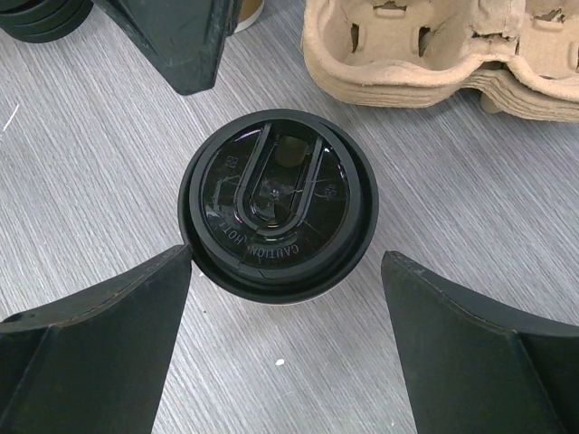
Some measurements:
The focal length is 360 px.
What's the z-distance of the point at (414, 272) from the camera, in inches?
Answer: 4.5 in
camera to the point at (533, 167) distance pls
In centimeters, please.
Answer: 25.0 cm
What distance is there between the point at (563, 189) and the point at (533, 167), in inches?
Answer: 1.0 in
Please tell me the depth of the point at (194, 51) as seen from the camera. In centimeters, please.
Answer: 10.2 cm
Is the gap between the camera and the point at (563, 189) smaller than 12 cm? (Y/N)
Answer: N
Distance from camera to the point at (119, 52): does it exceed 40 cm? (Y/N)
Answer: N
